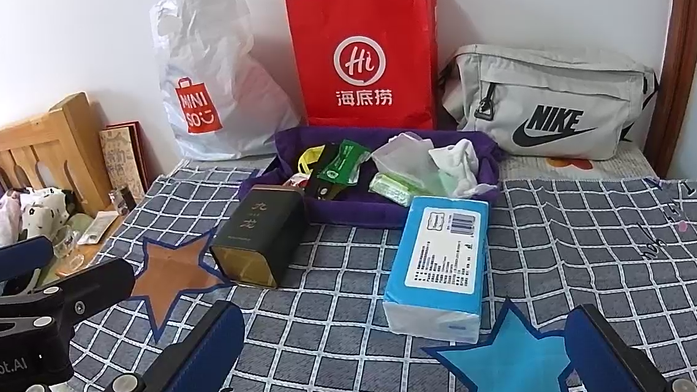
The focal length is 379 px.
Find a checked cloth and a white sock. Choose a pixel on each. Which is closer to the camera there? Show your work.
Checked cloth: at (581, 246), depth ≈ 44.3 cm
White sock: at (463, 160), depth ≈ 52.9 cm
Compare the depths: 44.3 < 52.9
Answer: checked cloth
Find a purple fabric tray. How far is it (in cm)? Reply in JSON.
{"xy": [337, 211], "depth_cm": 48.2}
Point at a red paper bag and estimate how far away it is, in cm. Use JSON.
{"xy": [365, 58], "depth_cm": 57.6}
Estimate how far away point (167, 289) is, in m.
0.403
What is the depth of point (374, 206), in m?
0.470
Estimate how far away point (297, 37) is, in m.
0.566
